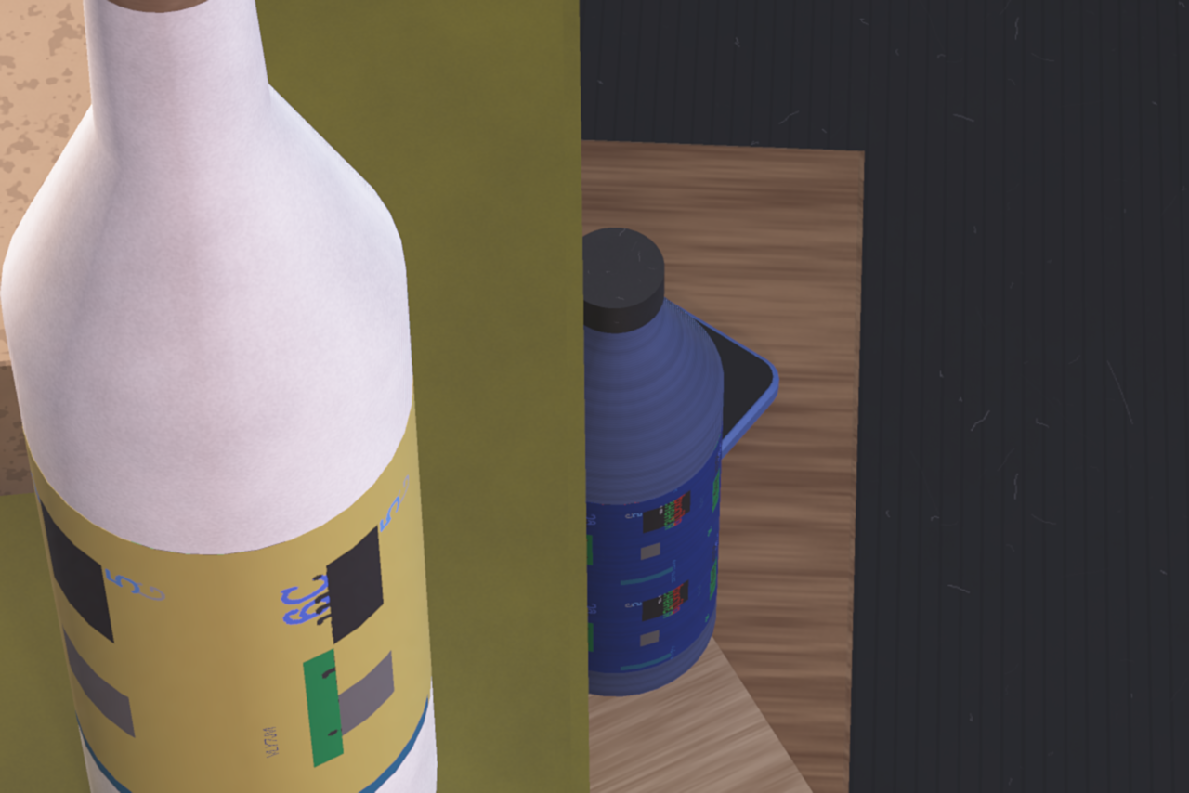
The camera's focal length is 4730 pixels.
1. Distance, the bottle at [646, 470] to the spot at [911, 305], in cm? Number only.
115
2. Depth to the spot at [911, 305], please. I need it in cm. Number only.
258
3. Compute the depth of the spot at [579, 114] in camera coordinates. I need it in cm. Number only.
114
